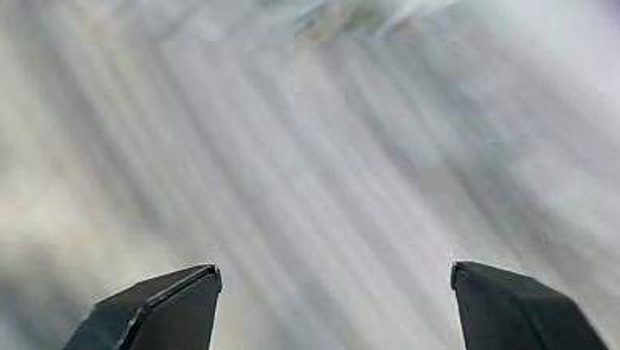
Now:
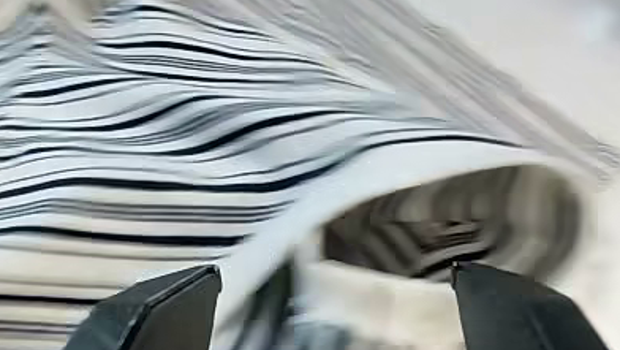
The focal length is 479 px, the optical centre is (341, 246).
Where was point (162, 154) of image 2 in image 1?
moved
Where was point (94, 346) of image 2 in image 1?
on the gripper
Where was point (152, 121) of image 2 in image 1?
moved
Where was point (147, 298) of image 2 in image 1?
on the gripper
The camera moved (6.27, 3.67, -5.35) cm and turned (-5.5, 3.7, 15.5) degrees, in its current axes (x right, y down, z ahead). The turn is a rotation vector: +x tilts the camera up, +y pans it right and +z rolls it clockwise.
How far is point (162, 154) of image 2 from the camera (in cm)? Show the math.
Match in image 1: it moved, so can't triangulate
Estimated depth ≈ 21.0 cm
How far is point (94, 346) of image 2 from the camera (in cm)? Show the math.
Match in image 1: it moves with the camera, so can't triangulate
Estimated depth ≈ 6.4 cm
